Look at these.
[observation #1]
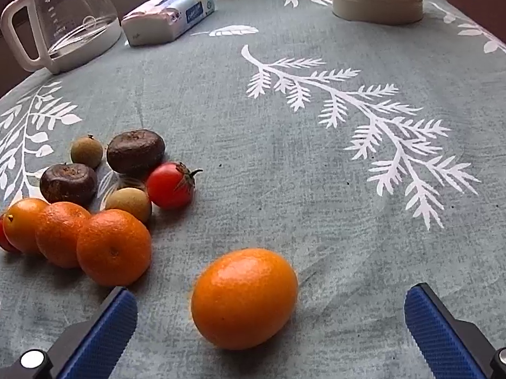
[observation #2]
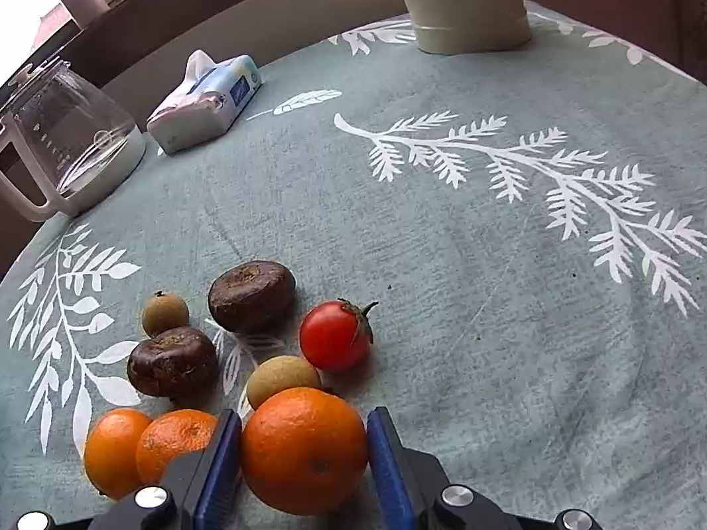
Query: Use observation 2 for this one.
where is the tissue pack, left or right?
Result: left
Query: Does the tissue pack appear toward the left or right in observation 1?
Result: left
